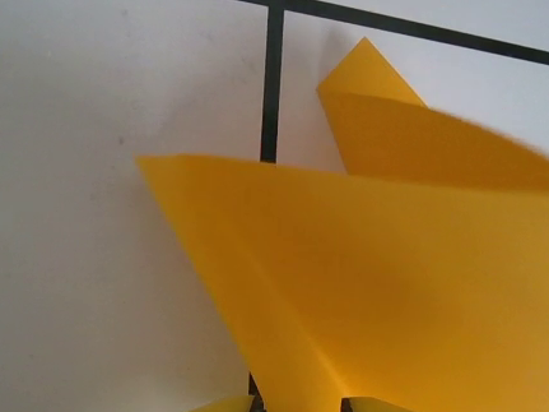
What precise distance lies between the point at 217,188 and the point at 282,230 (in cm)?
1.8

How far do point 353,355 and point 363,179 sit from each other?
0.04m

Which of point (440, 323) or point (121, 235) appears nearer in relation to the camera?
point (121, 235)

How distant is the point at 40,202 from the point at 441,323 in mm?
103

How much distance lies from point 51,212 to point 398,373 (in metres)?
0.09

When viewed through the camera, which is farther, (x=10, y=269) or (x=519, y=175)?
(x=519, y=175)

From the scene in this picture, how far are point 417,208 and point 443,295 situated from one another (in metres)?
0.03

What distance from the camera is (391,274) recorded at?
0.419ft

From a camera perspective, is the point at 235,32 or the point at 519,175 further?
the point at 519,175

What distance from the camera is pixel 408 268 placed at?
12.9cm

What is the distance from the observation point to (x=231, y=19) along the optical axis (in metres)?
0.12

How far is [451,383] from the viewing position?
13.6 centimetres

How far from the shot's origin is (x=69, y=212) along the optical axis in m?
0.11

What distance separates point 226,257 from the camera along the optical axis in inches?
4.49

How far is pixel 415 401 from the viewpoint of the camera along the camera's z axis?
0.13 meters

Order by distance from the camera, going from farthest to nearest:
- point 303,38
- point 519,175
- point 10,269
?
point 519,175
point 303,38
point 10,269

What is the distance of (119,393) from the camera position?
0.11 meters

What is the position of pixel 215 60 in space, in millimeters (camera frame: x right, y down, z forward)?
(-13, -33, 117)

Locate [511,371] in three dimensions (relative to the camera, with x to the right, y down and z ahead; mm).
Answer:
(70, 49, 143)

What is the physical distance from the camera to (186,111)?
0.12 meters

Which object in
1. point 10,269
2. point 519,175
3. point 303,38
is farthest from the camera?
point 519,175

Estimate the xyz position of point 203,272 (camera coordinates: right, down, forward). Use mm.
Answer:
(-16, 15, 115)

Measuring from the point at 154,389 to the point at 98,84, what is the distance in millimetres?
68
